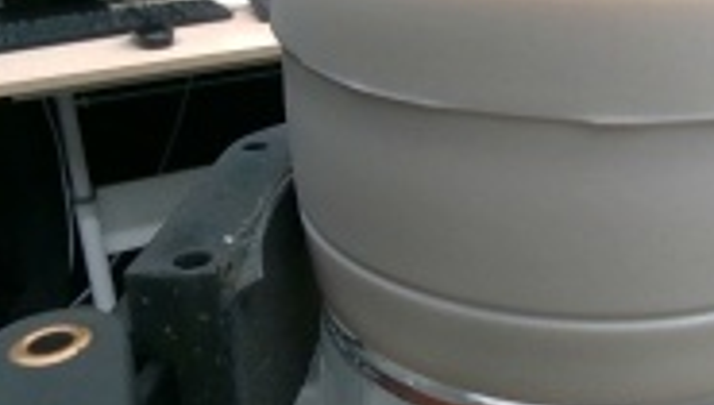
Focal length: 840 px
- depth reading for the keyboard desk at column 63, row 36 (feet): 4.5
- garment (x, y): can't see any garment
